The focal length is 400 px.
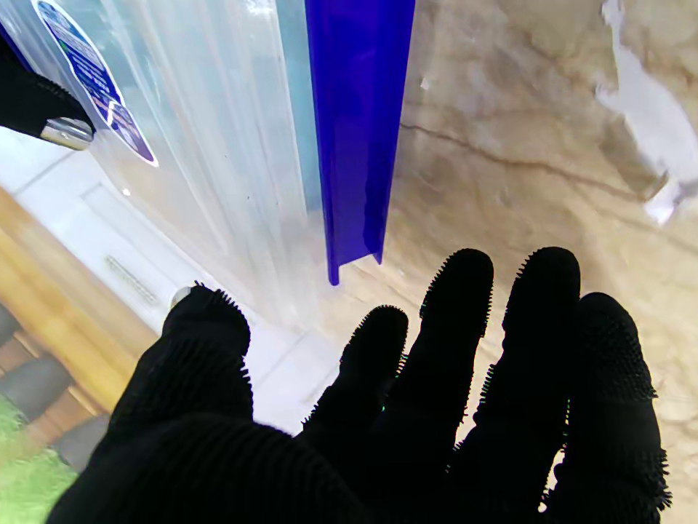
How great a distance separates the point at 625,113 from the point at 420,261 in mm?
123

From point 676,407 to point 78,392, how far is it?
18.53 inches

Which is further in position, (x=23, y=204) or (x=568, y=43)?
(x=23, y=204)

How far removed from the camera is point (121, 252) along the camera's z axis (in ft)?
1.538

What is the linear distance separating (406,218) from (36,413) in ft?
1.315

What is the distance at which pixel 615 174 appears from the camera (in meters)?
0.108

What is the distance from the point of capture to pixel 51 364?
1.335ft

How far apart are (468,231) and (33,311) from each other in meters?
0.461

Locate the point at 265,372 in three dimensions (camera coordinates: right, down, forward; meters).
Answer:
(-0.091, 0.122, 0.440)

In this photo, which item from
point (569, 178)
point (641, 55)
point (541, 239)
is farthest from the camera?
point (541, 239)

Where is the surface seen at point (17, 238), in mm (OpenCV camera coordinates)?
(-362, -25, 460)

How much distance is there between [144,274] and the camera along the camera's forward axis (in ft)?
1.519

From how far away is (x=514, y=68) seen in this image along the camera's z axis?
0.363ft

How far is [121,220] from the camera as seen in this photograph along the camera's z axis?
482 millimetres

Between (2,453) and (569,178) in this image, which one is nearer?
(569,178)

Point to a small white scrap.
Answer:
(651, 131)

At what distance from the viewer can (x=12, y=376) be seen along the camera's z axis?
394mm

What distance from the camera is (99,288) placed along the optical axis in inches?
17.81
